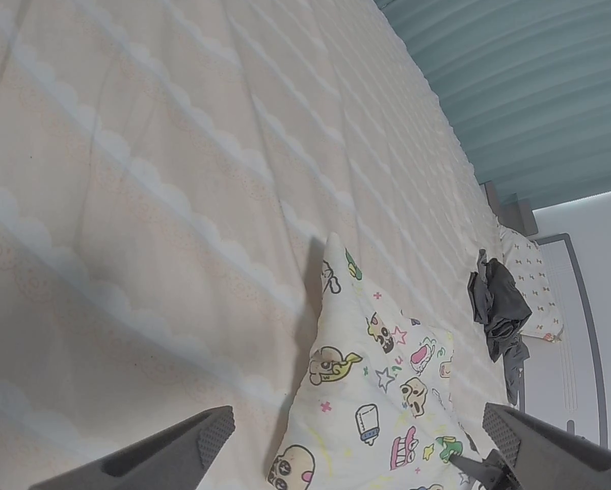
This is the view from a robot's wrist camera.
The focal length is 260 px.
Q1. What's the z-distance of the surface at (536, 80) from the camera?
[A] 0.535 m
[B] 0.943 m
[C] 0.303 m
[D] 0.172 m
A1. B

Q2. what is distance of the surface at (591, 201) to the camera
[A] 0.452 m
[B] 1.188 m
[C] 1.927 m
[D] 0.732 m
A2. B

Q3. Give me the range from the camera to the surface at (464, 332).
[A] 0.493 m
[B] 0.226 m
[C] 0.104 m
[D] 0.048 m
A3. A

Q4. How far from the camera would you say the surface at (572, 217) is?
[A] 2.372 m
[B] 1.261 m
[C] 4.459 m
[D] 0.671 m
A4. B

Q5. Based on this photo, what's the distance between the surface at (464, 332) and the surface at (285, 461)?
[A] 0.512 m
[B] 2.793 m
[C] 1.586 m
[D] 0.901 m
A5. A

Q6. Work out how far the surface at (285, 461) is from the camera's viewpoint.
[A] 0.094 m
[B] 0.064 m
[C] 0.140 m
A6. C

